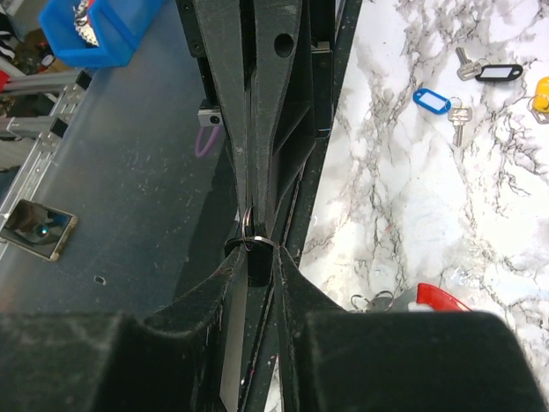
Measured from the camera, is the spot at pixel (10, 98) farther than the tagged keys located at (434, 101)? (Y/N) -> Y.
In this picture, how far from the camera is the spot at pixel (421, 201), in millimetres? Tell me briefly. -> The camera is separated from the spot at pixel (421, 201) by 373 millimetres.
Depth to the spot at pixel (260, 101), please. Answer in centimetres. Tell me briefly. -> The spot at pixel (260, 101) appears at a camera distance of 14.5 centimetres.
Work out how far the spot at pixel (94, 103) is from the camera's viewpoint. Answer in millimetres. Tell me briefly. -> From the lens, the spot at pixel (94, 103) is about 679 millimetres away.
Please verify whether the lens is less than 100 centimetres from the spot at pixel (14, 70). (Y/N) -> N.
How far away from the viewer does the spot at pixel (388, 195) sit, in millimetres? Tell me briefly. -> Measured from the camera, the spot at pixel (388, 195) is 389 millimetres away.
